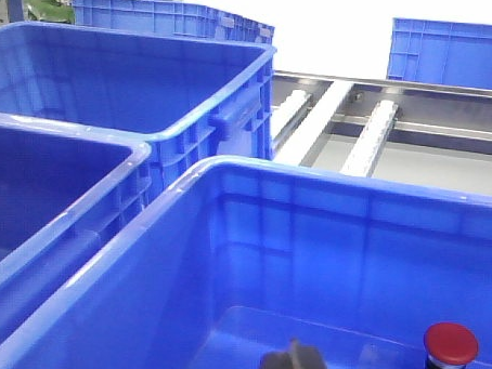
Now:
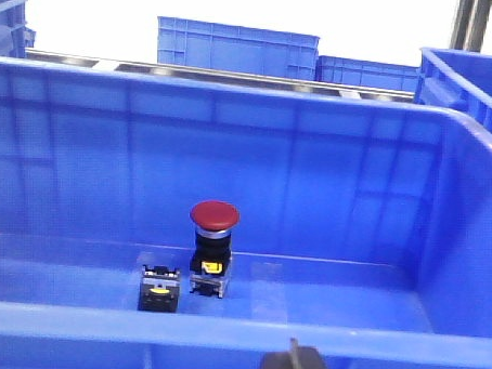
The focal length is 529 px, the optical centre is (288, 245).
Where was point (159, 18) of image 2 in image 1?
[395, 20]
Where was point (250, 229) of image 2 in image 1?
[486, 340]
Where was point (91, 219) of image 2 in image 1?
[320, 305]
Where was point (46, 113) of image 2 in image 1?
[289, 212]
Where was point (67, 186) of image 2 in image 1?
[301, 275]
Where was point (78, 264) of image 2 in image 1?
hidden
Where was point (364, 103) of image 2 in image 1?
out of view
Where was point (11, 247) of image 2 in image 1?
[248, 323]
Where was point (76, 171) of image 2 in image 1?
[311, 263]
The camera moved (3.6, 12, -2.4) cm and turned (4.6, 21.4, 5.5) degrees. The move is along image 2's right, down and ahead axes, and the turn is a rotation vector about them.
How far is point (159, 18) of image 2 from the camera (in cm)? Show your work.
In image 1: (395, 20)
Lens distortion: small
Corrected for the turn = (395, 20) rotated by (-4.6, -21.4, -5.5) degrees = (175, 69)
Shift in y = 69 - 18 = 51 px
Pixels from centre = 69 - 245 = -176 px
Depth = (focal length · move down - pixels from centre · move ahead) / shift = (529 · 12 - (-176) · (-2.4)) / 51 = (6348 - 422.4) / 51 = 5925.6 / 51 = 116.2 cm
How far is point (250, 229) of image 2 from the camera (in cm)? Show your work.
In image 1: (486, 340)
Lens distortion: small
Corrected for the turn = (486, 340) rotated by (-4.6, -21.4, -5.5) degrees = (291, 368)
Shift in y = 368 - 229 = 139 px
Pixels from centre = 368 - 245 = 123 px
Depth = (focal length · move down - pixels from centre · move ahead) / shift = (529 · 12 - 123 · (-2.4)) / 139 = (6348 - (-295.2)) / 139 = 6643.2 / 139 = 47.8 cm
